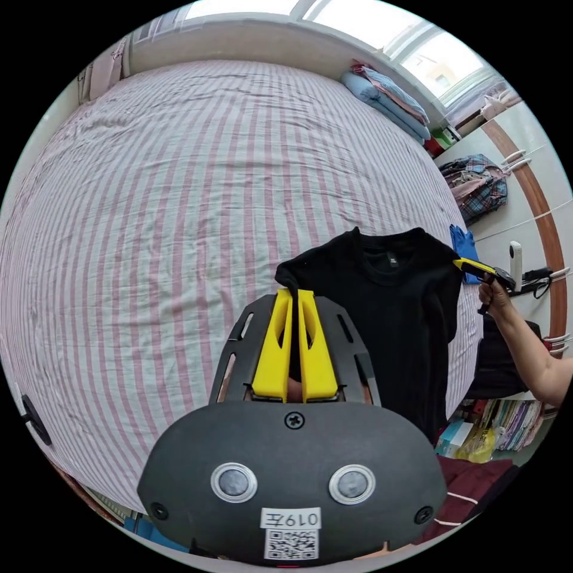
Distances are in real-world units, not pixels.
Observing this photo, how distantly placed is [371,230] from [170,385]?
53.3 cm

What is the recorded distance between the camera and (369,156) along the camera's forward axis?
17.69 inches

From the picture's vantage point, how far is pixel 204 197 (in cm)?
27.6

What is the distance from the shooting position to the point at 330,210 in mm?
348

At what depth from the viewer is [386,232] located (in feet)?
1.291

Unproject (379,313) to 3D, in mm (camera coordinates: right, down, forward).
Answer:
(208, 50, 352)

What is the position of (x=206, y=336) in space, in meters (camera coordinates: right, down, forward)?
(-0.133, 0.073, 0.250)

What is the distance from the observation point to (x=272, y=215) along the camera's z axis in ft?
1.030

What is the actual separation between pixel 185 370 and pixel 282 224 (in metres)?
0.314

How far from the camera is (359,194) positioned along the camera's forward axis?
0.384 meters

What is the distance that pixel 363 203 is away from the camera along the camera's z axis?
1.258 feet

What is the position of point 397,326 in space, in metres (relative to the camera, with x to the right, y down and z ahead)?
(0.267, 0.084, 0.358)

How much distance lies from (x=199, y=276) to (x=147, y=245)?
0.120 m

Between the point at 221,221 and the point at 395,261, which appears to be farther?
the point at 395,261

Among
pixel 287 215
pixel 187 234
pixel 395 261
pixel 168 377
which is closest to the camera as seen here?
pixel 168 377

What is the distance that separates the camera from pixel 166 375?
0.213 meters

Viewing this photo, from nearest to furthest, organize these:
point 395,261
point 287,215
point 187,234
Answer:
point 187,234
point 287,215
point 395,261

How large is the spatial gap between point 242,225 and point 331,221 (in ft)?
0.623

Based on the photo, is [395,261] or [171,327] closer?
[171,327]

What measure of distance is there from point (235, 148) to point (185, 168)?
130 millimetres

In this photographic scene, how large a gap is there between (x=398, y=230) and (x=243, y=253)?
43.6 centimetres

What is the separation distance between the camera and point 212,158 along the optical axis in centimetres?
28.4
